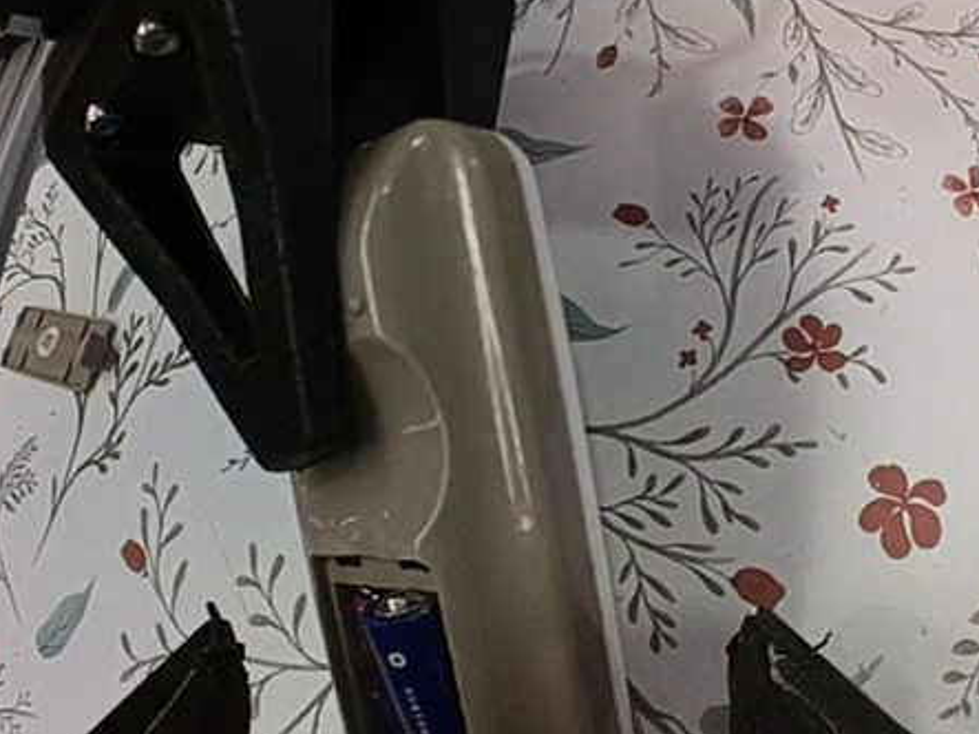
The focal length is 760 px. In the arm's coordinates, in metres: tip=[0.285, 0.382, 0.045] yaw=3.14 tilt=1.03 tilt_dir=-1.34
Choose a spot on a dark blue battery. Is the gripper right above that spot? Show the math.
Dark blue battery: at (401, 622)
Where the gripper would land: (486, 655)
Gap right in the image ≈ -0.006 m
Gap up in the image ≈ 0.003 m
Image right, in the arm's axes = (cos(yaw), sin(yaw)) = (cos(3.14), sin(3.14)) = (-1.000, 0.002)
Image up, in the arm's axes = (-sin(yaw), cos(yaw)) = (-0.002, -1.000)
Move = gap right × image right + gap up × image up = -0.006 × (-1.000, 0.002) + 0.003 × (-0.002, -1.000) = (0.006, -0.003) m
New position = tip + move = (0.285, 0.382) + (0.006, -0.003) = (0.291, 0.379) m
Length of the move = √(0.006² + (-0.003)²) = 0.007 m
Lined up (within 0.02 m)? 0.007 < 0.02, so yes
